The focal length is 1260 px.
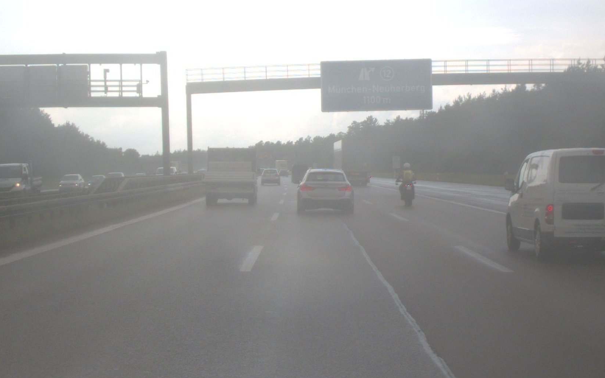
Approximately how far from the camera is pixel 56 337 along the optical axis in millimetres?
11116

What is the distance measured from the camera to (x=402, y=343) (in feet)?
34.8

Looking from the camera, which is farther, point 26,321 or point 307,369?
point 26,321

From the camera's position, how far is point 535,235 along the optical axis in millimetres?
18624

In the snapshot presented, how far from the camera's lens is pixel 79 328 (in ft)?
37.7

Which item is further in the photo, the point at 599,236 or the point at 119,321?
the point at 599,236

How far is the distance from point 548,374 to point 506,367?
1.06ft

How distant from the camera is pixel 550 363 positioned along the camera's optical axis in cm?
965

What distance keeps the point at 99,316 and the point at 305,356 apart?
349 centimetres

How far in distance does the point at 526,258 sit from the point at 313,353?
29.6 feet

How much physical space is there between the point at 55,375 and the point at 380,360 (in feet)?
8.03

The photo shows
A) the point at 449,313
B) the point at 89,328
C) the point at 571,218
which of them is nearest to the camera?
the point at 89,328

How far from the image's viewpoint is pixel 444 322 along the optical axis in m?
12.4

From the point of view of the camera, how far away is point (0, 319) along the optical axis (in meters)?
12.4

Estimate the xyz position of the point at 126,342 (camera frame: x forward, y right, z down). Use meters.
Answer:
(10.95, -1.52, 1.32)

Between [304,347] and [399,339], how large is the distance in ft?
3.22

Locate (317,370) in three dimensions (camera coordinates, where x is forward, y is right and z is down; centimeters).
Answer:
(939, 11, 134)

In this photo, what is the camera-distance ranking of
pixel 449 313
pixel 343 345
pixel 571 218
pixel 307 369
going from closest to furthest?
1. pixel 307 369
2. pixel 343 345
3. pixel 449 313
4. pixel 571 218

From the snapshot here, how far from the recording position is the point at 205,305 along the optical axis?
13529mm

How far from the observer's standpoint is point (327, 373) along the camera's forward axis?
9119mm

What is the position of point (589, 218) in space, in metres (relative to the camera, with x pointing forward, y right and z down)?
(18.43, 4.20, 0.43)

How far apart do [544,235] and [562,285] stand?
77 cm

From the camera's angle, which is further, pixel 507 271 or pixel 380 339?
pixel 507 271
